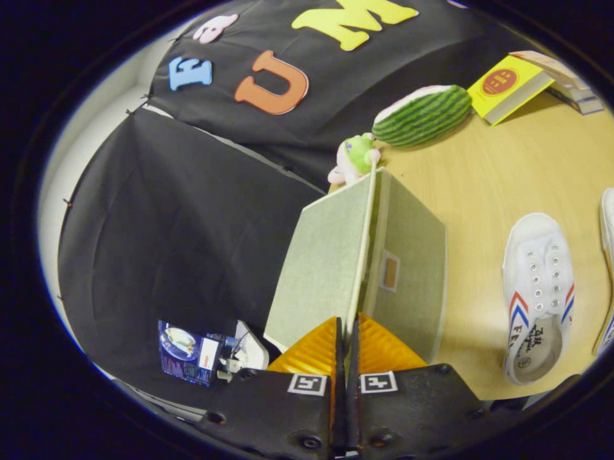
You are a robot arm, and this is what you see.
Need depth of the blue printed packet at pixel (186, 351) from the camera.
27.7 inches
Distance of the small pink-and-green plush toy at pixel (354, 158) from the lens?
22.7 inches
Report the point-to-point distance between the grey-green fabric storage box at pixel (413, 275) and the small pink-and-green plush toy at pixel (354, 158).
18.8 inches
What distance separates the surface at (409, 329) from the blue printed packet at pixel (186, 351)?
40.2 inches
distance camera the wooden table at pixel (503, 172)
9.0 inches
